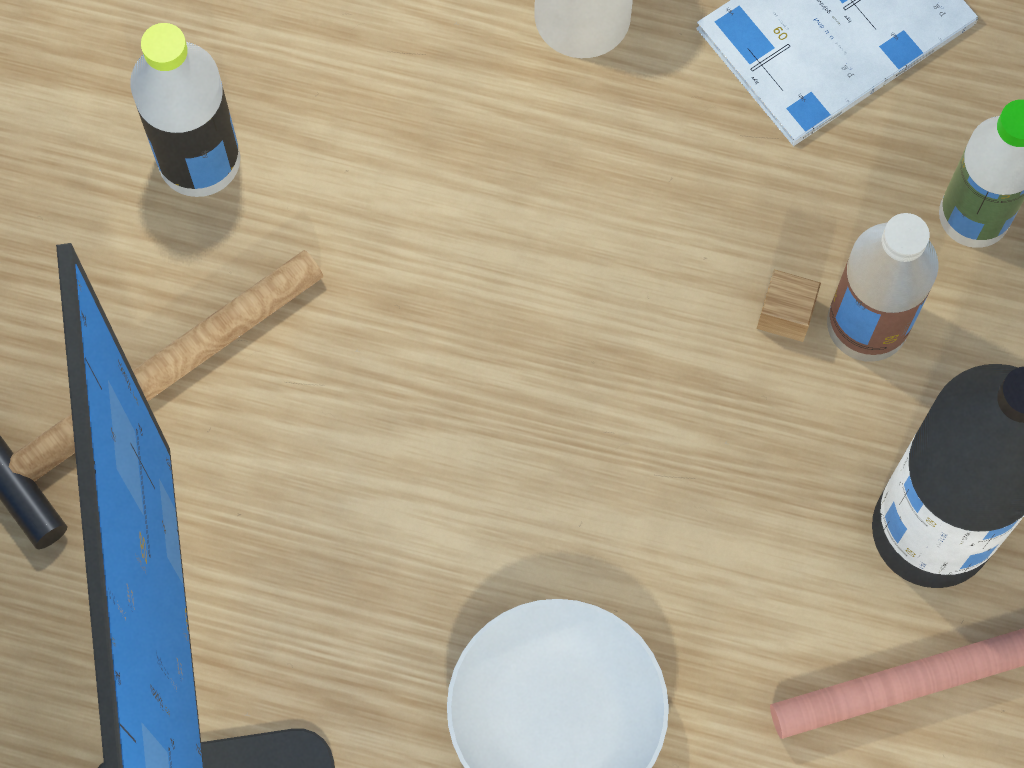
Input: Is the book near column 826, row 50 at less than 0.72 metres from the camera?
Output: No.
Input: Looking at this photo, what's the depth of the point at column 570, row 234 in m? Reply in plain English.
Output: Close to 1.69 metres.
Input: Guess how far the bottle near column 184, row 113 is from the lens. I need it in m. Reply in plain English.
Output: 1.57 metres.
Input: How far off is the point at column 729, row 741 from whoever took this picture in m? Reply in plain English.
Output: Maybe 1.56 metres.
